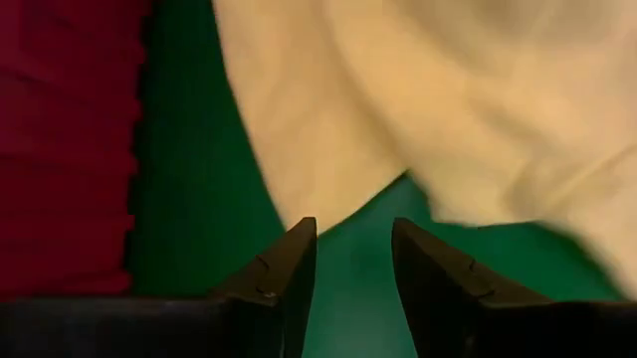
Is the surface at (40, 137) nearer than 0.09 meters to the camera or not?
Nope.
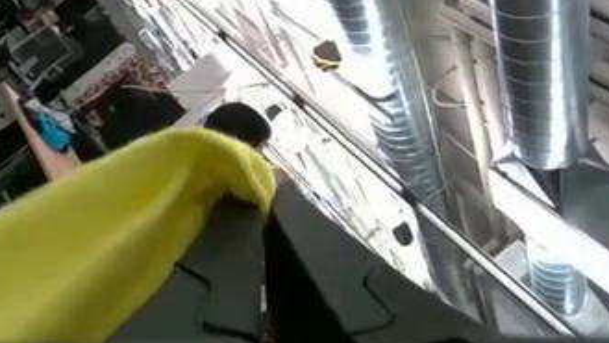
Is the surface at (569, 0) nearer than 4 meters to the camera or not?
Yep.
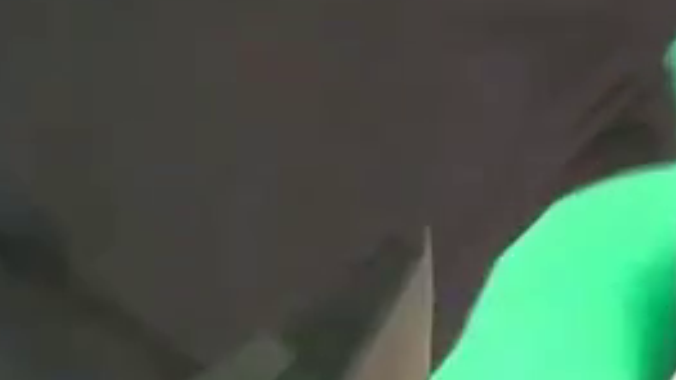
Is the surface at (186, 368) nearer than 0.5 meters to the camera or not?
Yep.
